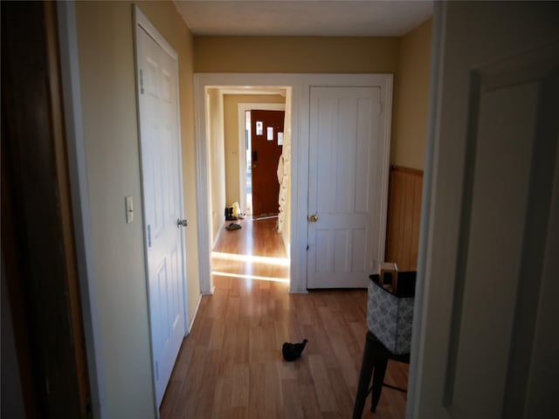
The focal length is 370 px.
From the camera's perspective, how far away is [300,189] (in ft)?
11.4

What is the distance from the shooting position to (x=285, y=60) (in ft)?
10.8

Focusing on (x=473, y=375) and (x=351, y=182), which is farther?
(x=351, y=182)

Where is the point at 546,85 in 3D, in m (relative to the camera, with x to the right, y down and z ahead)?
(0.36, -0.17, 0.49)

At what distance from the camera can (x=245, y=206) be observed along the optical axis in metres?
7.27

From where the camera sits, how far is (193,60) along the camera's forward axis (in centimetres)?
321

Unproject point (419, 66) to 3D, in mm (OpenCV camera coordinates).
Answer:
(1107, -1128, 2922)

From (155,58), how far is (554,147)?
194 cm

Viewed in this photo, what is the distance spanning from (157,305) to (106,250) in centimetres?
84

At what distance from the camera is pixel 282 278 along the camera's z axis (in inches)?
158

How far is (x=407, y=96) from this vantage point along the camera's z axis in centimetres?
319

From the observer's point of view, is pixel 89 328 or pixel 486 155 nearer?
pixel 486 155

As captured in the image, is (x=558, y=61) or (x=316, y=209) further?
(x=316, y=209)

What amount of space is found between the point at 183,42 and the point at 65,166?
87.9 inches

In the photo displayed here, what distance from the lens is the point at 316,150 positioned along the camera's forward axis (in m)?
3.42

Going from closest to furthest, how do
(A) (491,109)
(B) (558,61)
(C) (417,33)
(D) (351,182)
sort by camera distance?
1. (B) (558,61)
2. (A) (491,109)
3. (C) (417,33)
4. (D) (351,182)

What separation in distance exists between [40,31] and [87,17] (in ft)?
1.35

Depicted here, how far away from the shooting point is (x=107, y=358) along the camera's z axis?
125cm

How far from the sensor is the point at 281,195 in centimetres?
565

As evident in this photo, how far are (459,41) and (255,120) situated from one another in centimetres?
630

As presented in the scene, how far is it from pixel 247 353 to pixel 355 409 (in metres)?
1.01

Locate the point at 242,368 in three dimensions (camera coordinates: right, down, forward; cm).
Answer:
(-24, 105, 243)

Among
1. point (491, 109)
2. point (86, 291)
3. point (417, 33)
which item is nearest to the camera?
point (491, 109)
